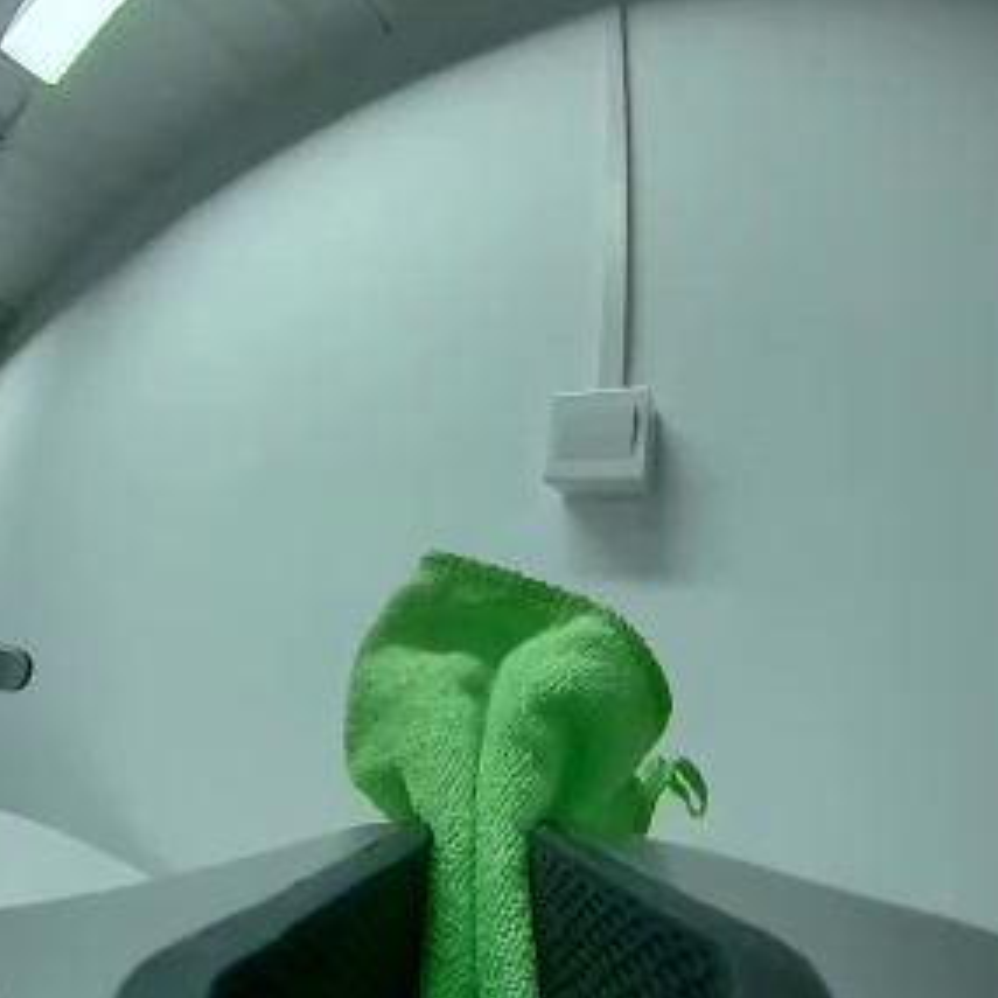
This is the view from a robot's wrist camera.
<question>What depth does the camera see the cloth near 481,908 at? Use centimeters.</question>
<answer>9.8 centimeters</answer>
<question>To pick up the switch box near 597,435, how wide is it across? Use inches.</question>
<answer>3.6 inches</answer>
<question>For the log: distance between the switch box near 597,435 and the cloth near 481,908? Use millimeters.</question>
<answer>396 millimeters</answer>
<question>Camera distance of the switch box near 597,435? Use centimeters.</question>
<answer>43.6 centimeters</answer>
